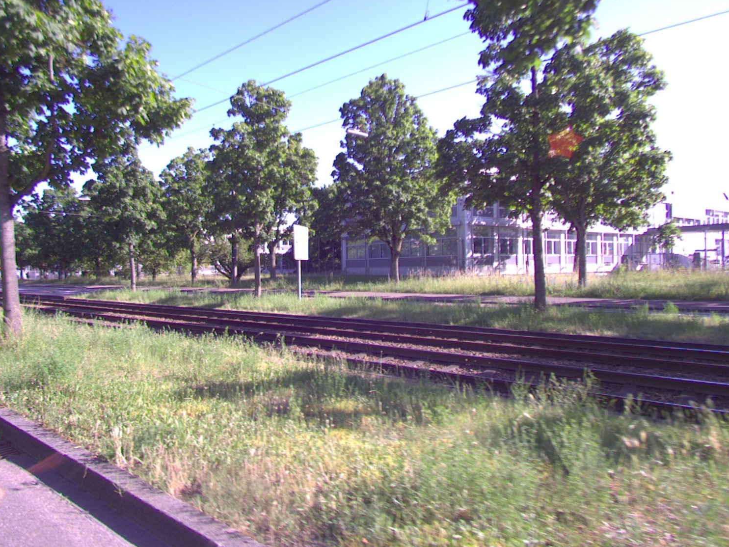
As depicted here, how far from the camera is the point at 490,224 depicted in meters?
42.7

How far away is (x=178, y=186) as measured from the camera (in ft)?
146

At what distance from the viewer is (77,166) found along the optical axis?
8686mm

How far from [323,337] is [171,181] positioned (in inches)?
1438

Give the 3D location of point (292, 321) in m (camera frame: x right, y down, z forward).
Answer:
(-2.36, 1.52, 15.77)

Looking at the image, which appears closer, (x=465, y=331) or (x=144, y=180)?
(x=465, y=331)

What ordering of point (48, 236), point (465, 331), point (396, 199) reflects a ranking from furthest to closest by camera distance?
point (48, 236), point (396, 199), point (465, 331)

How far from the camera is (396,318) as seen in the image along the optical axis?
15.2 metres

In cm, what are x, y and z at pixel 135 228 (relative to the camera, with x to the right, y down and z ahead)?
(-1304, -250, 2687)

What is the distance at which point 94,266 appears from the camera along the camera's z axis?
62.0 m

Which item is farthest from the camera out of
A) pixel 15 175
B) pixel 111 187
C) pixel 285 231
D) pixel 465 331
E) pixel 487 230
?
pixel 487 230

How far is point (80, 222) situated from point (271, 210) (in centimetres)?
5039

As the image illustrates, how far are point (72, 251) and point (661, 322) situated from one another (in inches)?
2565

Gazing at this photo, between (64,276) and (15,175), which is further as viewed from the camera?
(64,276)

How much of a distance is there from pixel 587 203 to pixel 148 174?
79.6 feet

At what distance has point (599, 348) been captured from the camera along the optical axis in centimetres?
1044

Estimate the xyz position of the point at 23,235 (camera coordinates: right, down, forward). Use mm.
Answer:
(-54504, -5911, 74244)

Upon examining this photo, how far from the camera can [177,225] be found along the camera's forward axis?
45507 mm

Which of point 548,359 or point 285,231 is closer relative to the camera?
point 548,359

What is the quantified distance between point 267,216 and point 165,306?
6.96 meters

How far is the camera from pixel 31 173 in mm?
8330

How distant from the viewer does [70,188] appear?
8.53 meters

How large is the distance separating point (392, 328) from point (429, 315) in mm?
1957
